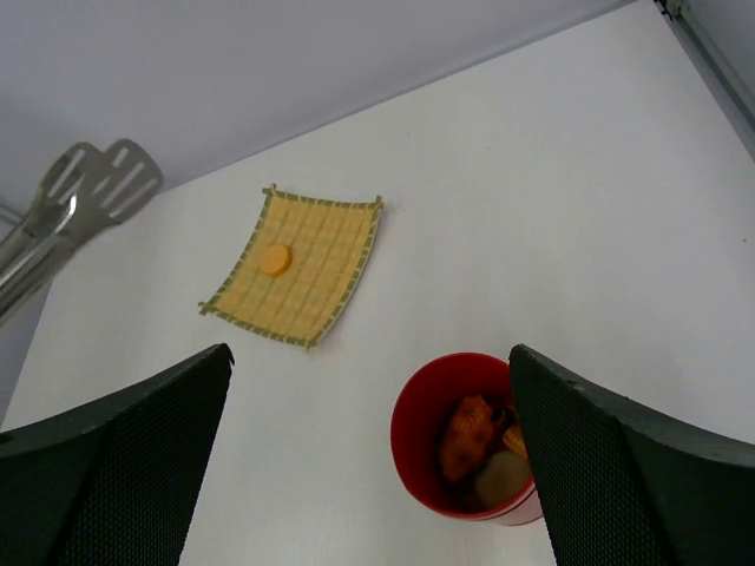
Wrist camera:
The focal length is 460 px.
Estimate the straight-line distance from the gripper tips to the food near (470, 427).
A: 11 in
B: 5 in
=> A
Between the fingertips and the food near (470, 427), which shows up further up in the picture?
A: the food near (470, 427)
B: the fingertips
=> B
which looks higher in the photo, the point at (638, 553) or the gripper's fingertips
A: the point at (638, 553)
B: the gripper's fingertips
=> B
